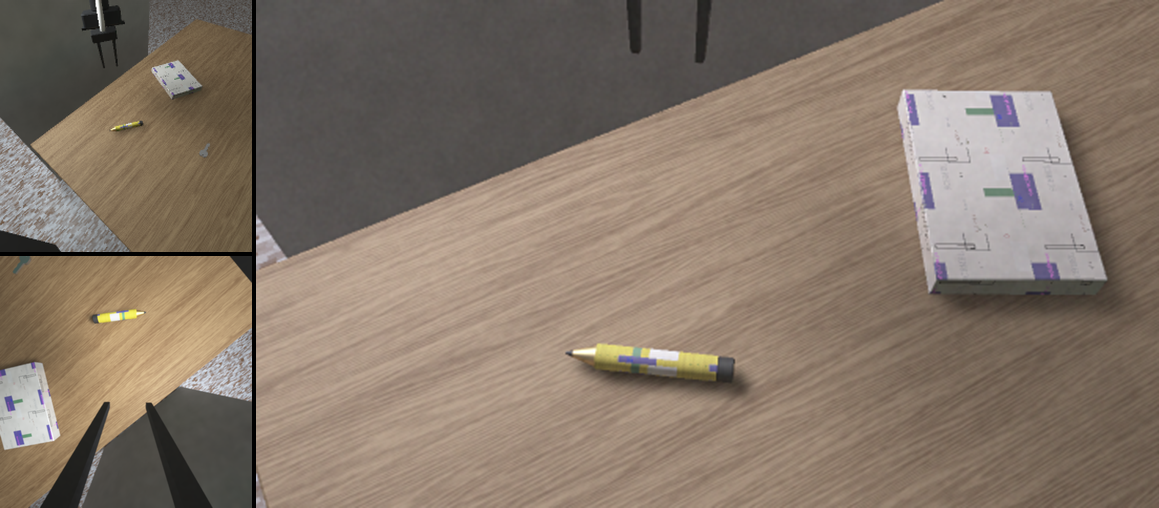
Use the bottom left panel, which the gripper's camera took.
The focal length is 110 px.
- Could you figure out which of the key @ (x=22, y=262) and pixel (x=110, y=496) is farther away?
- Pixel (x=110, y=496)
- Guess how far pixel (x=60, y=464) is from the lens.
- 0.250m
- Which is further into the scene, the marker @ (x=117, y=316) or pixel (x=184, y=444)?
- Pixel (x=184, y=444)
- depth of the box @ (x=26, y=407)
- 0.224m
